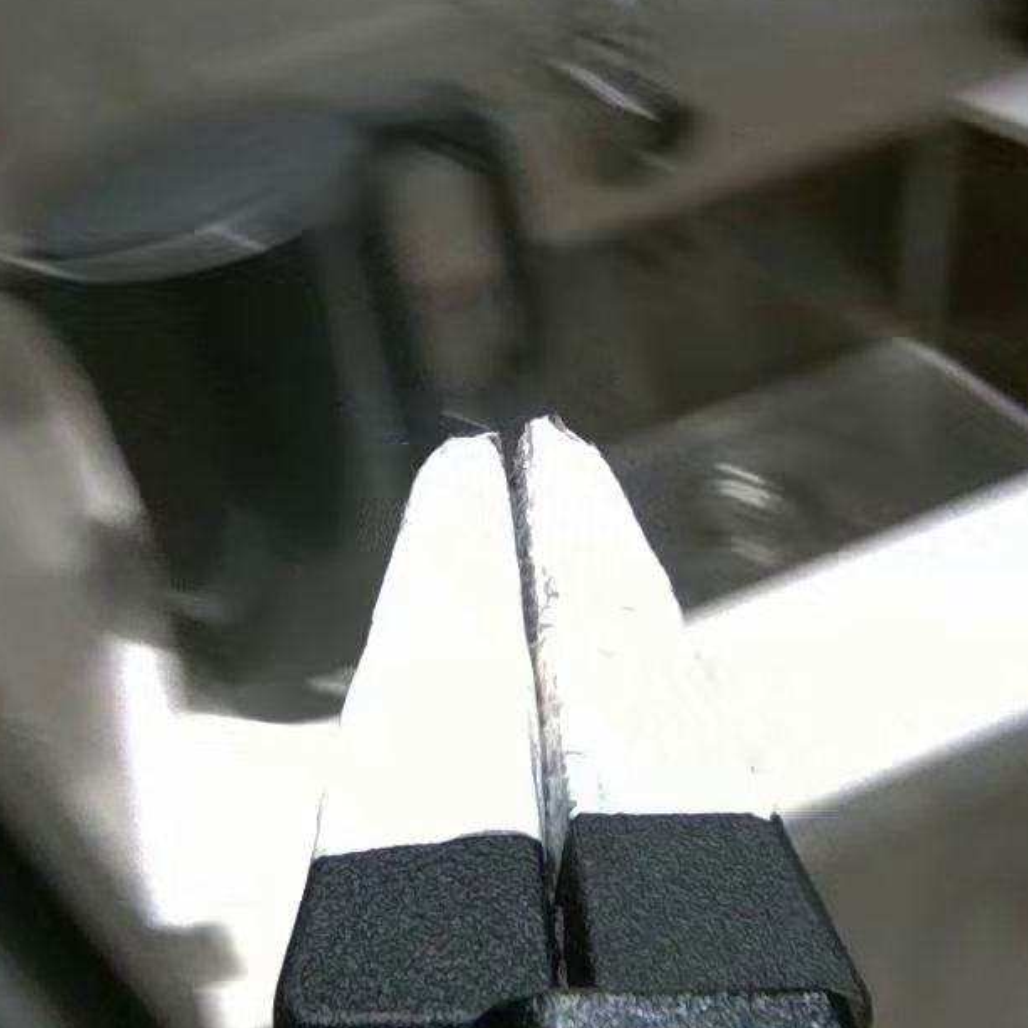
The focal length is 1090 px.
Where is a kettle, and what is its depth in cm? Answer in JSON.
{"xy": [203, 262], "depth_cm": 34.1}
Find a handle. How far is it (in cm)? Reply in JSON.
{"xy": [435, 123], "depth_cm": 39.4}
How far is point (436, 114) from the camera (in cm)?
39.8
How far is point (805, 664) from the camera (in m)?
0.443
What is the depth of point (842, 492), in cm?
82.3
